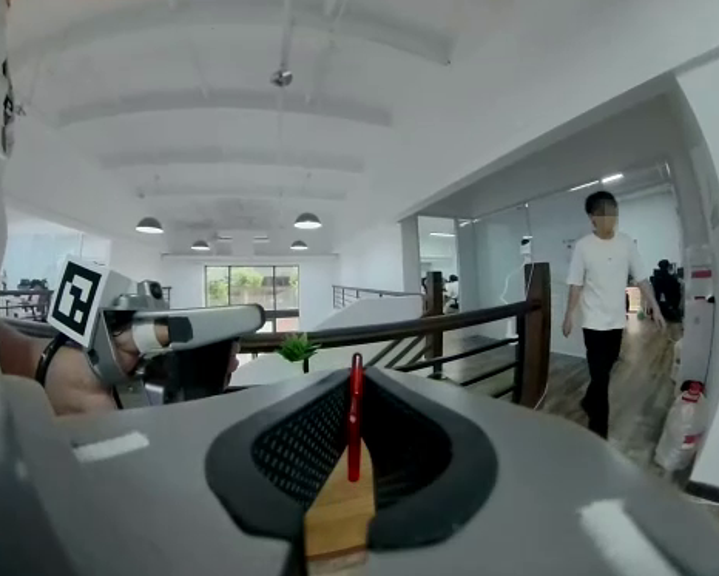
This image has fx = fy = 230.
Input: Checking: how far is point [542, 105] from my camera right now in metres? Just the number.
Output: 1.10
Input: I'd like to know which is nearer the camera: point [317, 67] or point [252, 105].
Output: point [317, 67]
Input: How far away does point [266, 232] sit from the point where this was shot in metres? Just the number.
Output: 6.72
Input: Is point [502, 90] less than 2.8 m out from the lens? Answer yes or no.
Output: Yes.
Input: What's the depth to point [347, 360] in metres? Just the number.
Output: 2.60
